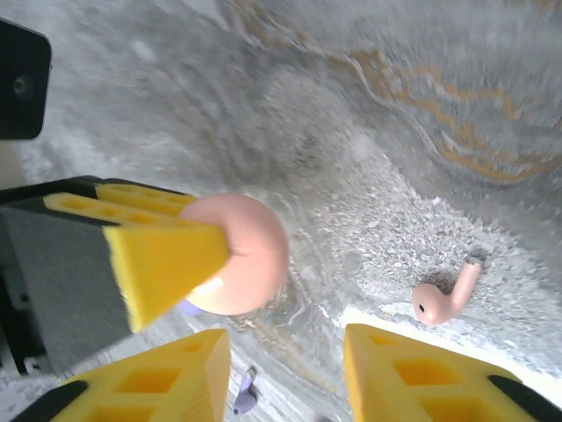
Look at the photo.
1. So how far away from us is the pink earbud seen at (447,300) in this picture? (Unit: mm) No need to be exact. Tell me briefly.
Close to 133 mm.
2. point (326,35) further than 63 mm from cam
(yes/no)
yes
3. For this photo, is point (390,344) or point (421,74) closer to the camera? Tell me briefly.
Point (390,344), it seems.
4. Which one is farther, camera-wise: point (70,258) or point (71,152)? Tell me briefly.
Probably point (71,152).
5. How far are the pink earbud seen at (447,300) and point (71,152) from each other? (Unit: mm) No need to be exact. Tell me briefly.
Estimated: 427 mm.
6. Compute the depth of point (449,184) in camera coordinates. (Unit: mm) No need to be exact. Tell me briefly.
129 mm.
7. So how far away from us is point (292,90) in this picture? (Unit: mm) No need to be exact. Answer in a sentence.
It's about 171 mm away.
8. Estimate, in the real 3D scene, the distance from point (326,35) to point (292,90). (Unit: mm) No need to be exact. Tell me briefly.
~30 mm
